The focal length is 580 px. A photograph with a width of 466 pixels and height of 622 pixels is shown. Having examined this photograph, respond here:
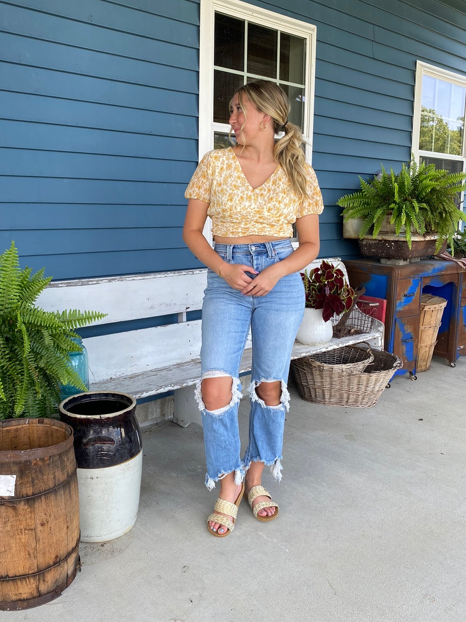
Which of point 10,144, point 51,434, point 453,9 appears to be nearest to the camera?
point 51,434

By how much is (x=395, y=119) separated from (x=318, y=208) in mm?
3242

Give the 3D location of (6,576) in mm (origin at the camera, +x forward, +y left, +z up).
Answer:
(1774, 685, -803)

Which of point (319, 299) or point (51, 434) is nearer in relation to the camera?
point (51, 434)

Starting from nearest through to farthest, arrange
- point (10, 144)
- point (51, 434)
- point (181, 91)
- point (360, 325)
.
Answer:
point (51, 434) → point (10, 144) → point (181, 91) → point (360, 325)

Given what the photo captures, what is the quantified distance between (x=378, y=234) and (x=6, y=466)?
3.45m

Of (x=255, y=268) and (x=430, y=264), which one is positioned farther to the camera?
(x=430, y=264)

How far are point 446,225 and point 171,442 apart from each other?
2.74 meters

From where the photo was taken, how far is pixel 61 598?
1.88 meters

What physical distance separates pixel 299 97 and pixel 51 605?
358 cm

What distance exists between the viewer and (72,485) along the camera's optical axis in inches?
73.7

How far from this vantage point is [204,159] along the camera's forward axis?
2.20 metres

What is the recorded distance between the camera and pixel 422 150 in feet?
18.1

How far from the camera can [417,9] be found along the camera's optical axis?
5.04 m

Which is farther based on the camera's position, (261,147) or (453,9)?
(453,9)

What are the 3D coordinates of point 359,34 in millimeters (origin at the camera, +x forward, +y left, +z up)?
(4518, -1002, 2196)

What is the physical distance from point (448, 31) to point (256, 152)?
14.2 ft

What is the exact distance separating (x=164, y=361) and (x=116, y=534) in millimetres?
1122

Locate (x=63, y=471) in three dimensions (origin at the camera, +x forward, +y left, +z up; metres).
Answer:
(1.82, 0.53, -0.50)

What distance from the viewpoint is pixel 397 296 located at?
4.19 m

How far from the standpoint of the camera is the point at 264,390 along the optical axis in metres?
2.27

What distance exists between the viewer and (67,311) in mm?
2446

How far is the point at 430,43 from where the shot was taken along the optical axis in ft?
17.2
